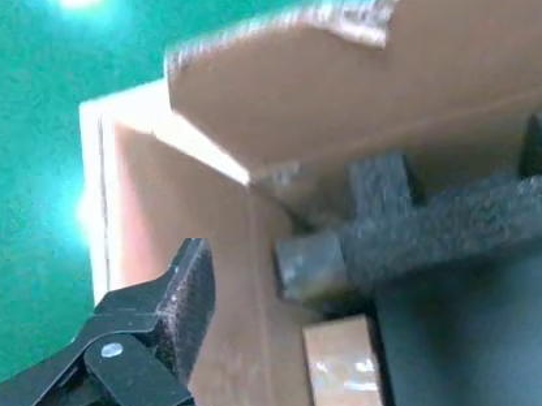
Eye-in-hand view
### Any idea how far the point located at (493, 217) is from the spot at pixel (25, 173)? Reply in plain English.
Around 0.397 metres.

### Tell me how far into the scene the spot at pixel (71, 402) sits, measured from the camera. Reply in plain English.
It's 0.106 metres away.

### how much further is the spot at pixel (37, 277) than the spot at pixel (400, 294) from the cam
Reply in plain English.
My estimate is 0.130 metres.

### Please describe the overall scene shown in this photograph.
The photograph looks down at an angle into a brown container holding dark, rough-textured packing material, a dark flat-faced item and a smaller brown item. A black gripper finger extends in from the lower left. The image is somewhat blurred, and bright reflections appear on the area at the left.

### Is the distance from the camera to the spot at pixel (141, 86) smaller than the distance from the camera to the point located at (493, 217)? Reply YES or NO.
NO

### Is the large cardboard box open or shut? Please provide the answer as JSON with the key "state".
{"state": "open"}

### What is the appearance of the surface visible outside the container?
It is a green, speckled surface with shiny patches of reflected light.

